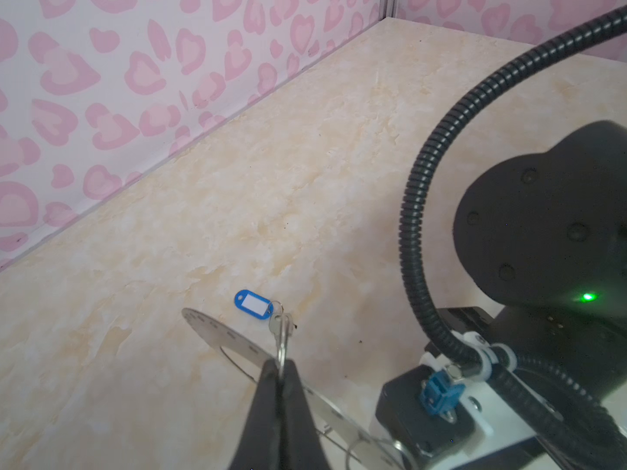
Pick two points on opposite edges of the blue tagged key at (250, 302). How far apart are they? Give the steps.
Actual span ≈ 4.8 cm
Opposite edges: (235, 295), (271, 313)
Span in the image = sqrt((271 - 235)^2 + (313 - 295)^2) = 40 px
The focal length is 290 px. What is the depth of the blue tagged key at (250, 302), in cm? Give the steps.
Distance = focal length * actual span / span in the image = 290 * 4.8 / 40 = 34.8 cm
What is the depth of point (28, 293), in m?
0.392
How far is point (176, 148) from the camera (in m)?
0.548
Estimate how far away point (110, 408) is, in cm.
29.0
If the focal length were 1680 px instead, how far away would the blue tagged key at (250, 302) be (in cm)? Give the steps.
Distance = focal length * actual span / span in the image = 1680 * 4.8 / 40 = 201.6 cm
